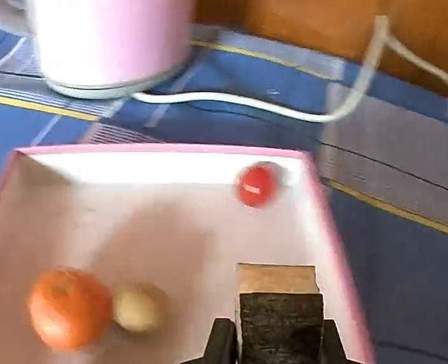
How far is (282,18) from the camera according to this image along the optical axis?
1.398 feet

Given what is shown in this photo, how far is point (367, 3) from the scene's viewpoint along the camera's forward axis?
0.385 meters

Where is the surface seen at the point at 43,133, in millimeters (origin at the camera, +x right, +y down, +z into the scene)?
(-141, -40, 279)

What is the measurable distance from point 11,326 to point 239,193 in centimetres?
15.4

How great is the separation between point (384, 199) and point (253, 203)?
0.106m

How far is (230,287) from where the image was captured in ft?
0.665

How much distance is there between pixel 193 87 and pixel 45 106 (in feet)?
0.423

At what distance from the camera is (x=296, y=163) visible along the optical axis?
242 millimetres

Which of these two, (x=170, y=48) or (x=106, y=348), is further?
(x=170, y=48)

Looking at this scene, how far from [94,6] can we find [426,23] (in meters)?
0.345

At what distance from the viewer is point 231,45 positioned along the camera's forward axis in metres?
0.392

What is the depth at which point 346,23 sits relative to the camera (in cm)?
40.7

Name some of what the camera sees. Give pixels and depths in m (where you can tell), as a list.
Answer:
- blue checked cloth (434, 192): 0.289 m
- orange fruit (67, 308): 0.151 m
- white cord (271, 108)
- red cherry tomato (258, 183): 0.234 m

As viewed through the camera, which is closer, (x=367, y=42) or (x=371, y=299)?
(x=371, y=299)

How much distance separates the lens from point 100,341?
0.569 ft

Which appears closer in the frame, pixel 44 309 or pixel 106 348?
pixel 44 309

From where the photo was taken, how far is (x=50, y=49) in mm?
283

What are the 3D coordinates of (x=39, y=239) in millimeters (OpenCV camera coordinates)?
(-110, 31, 210)
